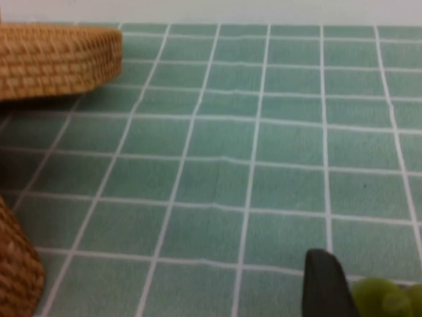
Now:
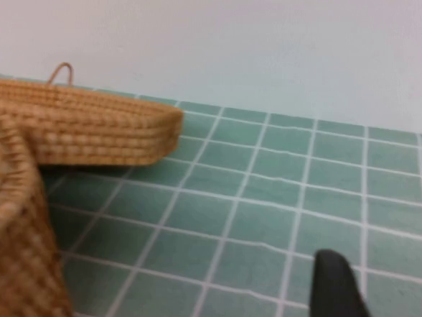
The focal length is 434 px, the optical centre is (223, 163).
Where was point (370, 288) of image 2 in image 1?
[333, 187]
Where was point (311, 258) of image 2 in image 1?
[273, 165]
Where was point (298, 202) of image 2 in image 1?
[256, 112]
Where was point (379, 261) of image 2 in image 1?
[340, 157]
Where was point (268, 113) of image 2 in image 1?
[218, 25]
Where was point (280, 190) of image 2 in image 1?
[238, 102]
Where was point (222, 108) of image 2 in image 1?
[168, 25]
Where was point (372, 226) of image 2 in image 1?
[332, 125]
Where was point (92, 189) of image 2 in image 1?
[39, 126]
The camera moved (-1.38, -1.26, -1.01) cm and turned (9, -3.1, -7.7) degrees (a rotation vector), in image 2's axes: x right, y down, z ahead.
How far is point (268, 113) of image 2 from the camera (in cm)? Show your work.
In image 1: (218, 25)
Lens distortion: small
Without the rotation = (218, 25) rotated by (-9, 3.1, 7.7) degrees = (255, 99)
Parallax in y = 99 - 113 = -14 px
Pixels from centre = 99 - 163 = -64 px
Depth = (focal length · move down - pixels from centre · move ahead) / parallax = (434 · (-1.26) - (-64) · (-1.01)) / (-14) = (-546.84 - 64.64) / (-14) = -611.48 / (-14) = 43.7 cm
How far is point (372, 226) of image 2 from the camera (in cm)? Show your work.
In image 1: (332, 125)
Lens distortion: small
Without the rotation = (332, 125) rotated by (-9, 3.1, 7.7) degrees = (357, 210)
Parallax in y = 210 - 226 = -16 px
Pixels from centre = 210 - 163 = 47 px
Depth = (focal length · move down - pixels from centre · move ahead) / parallax = (434 · (-1.26) - 47 · (-1.01)) / (-16) = (-546.84 - (-47.47)) / (-16) = -499.37 / (-16) = 31.2 cm
